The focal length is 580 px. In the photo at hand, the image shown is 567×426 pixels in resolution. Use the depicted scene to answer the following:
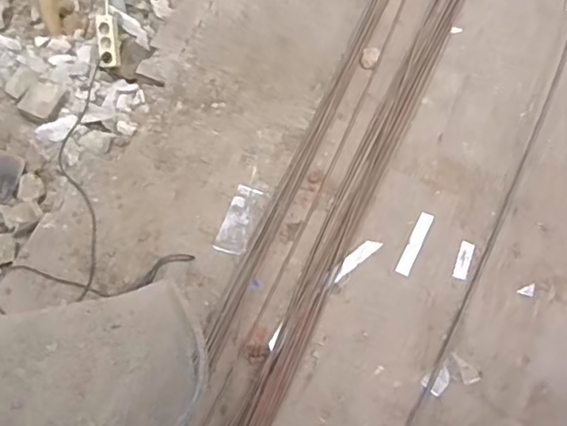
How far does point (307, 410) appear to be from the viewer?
4.670ft

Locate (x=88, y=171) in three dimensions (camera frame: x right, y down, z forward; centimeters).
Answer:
(-58.4, -12.4, 170.3)

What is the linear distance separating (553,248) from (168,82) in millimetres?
1265

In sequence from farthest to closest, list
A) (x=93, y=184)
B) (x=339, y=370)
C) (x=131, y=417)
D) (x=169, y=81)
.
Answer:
(x=169, y=81)
(x=93, y=184)
(x=339, y=370)
(x=131, y=417)

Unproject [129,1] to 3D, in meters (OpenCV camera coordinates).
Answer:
(-0.559, -0.764, 2.110)

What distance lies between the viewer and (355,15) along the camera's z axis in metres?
2.001

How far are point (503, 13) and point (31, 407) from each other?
6.278 ft

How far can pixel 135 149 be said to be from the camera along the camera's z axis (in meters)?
1.752

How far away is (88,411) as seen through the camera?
2.814ft

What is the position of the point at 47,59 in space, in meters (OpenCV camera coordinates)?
(-0.797, -0.516, 1.944)

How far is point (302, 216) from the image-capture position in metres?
1.666

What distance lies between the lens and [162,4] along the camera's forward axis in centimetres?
213.0

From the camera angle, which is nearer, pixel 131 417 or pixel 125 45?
pixel 131 417

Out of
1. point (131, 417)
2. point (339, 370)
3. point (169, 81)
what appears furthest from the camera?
point (169, 81)

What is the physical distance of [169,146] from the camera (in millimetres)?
1747

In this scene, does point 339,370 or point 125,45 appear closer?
point 339,370

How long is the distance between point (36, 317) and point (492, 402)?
1110mm

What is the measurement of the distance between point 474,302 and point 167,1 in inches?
58.40

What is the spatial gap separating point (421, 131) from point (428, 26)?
1.338 ft

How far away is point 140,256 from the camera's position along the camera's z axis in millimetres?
1588

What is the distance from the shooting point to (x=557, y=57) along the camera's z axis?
6.470ft

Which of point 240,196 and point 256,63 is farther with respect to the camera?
point 256,63

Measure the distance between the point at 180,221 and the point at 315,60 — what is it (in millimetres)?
709
